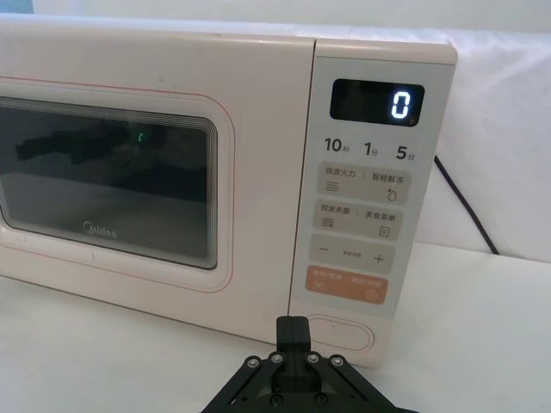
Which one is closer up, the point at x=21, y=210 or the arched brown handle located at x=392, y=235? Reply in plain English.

This photo doesn't show any arched brown handle.

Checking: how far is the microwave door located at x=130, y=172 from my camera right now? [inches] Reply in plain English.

That's 10.9 in.

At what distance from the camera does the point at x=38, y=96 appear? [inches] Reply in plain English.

Around 10.6 in.

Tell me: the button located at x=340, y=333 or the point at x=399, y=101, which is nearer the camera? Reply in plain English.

The point at x=399, y=101.

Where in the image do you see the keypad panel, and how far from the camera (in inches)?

x=362, y=172, 8.7 in

